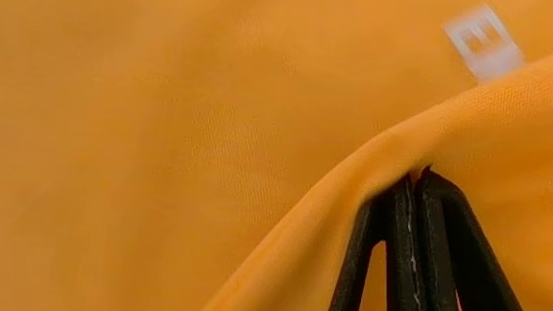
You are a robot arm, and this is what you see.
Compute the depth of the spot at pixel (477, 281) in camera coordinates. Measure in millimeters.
98 mm
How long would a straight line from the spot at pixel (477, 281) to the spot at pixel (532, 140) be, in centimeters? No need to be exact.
4 cm
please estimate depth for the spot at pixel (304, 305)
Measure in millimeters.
130 mm
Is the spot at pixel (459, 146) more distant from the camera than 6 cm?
yes
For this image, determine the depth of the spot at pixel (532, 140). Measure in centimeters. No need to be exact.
13 cm
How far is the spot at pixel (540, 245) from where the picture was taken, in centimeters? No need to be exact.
13 cm
